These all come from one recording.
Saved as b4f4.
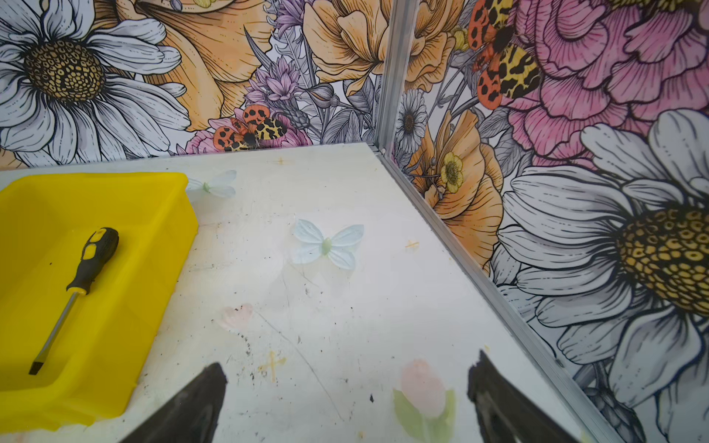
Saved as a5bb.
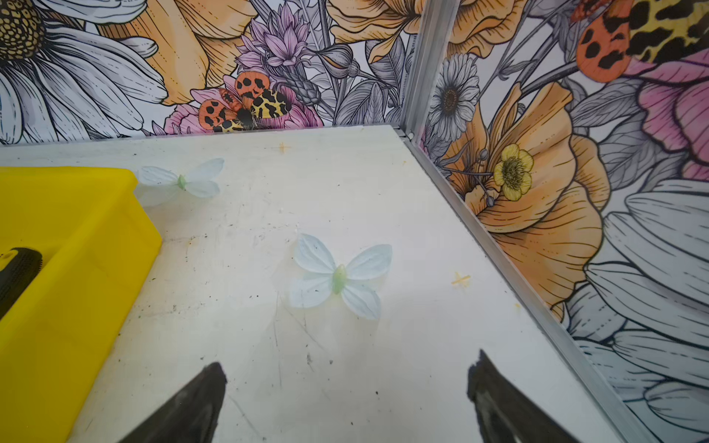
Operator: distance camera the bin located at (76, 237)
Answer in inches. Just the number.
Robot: 6.2
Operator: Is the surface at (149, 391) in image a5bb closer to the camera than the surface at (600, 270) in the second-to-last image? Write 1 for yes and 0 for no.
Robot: 1
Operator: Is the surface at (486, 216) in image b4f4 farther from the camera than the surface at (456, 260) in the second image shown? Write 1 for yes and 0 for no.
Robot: 1
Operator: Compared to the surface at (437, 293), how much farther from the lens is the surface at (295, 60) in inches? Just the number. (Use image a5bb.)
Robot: 5.9
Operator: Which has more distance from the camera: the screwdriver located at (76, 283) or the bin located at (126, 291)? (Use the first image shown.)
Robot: screwdriver
